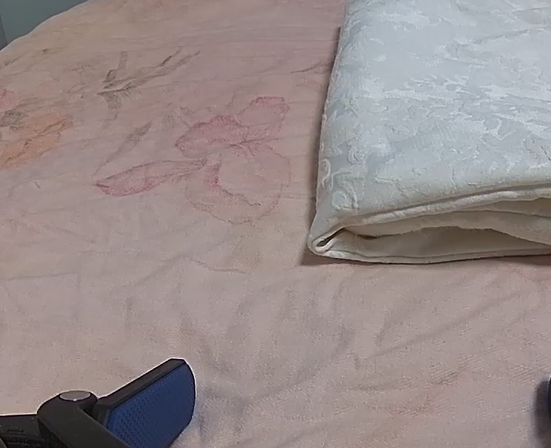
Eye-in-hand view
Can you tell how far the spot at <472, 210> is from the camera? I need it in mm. 159 millimeters.
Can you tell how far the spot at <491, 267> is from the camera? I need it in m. 0.164 meters.
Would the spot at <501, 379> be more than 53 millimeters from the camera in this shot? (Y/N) Y.
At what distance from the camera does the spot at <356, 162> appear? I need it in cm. 17.7 centimeters.
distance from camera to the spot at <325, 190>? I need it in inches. 7.0 inches.
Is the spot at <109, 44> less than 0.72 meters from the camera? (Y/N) Y.
